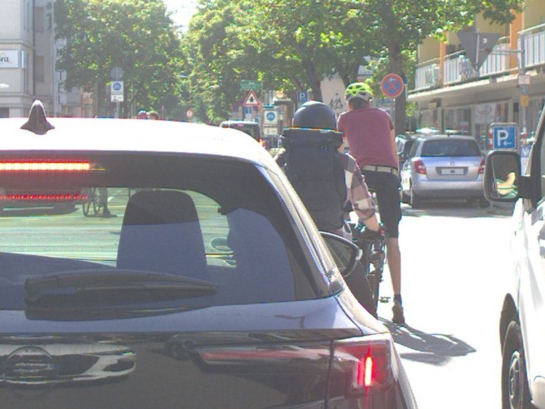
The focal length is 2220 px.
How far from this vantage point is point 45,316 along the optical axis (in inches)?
184

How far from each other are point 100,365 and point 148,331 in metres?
0.16

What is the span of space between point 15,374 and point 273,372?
0.56 m

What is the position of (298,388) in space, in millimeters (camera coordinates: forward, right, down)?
(4635, 54, 382)

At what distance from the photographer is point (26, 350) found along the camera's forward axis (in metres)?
4.44

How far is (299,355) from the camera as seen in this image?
15.0 ft

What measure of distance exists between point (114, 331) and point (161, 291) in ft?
0.69

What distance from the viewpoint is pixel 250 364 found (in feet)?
15.0

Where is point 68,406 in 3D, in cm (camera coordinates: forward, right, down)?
(446, -41, 40)

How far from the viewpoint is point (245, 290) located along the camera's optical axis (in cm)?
473

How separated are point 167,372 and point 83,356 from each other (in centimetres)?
18

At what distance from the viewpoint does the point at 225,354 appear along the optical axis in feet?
15.5

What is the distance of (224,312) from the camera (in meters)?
4.71

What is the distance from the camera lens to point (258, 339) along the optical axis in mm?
4784

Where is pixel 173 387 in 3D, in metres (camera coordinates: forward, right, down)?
(4.69, -0.21, 0.38)

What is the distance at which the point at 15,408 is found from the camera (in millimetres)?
4562
